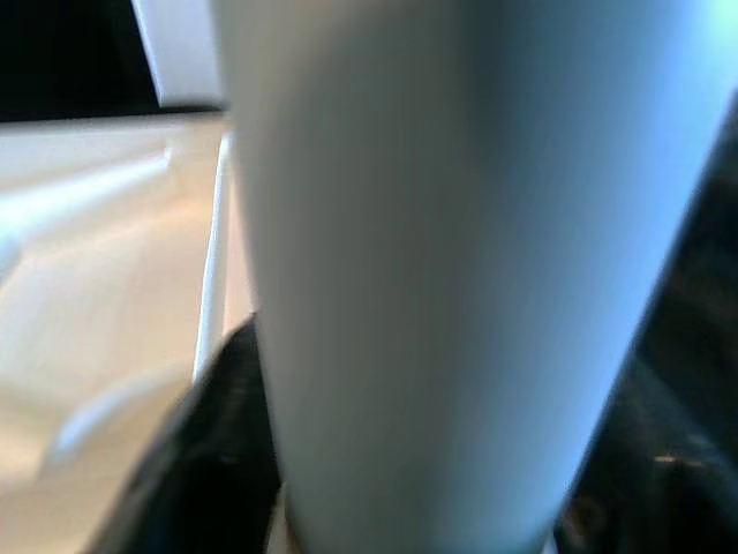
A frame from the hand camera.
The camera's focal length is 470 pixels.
depth reading for the spot at pixel (619, 70)	1.7 inches
depth reading for the spot at pixel (290, 25)	1.8 inches
depth reading for the spot at pixel (413, 279)	2.0 inches
depth reading for the spot at pixel (581, 155)	1.8 inches
depth reading for the spot at pixel (280, 522)	2.5 inches
depth reading for the spot at pixel (42, 334)	7.9 inches
